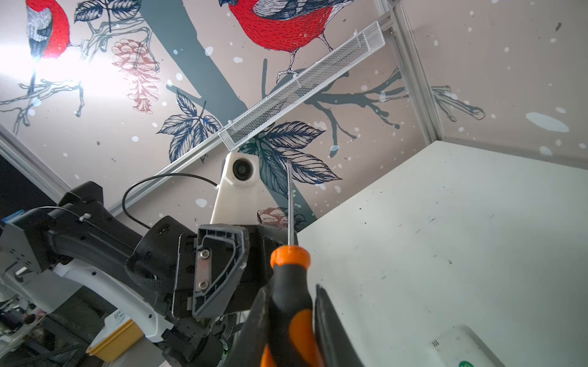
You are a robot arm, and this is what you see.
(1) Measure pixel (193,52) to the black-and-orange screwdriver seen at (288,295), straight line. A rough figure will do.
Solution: 0.64 m
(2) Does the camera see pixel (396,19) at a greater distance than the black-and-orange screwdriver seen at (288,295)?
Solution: yes
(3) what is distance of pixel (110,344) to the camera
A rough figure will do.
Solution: 0.64 m
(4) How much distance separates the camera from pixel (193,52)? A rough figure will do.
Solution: 0.55 m
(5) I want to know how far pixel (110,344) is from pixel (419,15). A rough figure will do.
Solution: 1.23 m
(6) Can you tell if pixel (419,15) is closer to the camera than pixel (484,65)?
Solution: no
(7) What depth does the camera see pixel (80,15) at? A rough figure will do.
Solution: 0.50 m
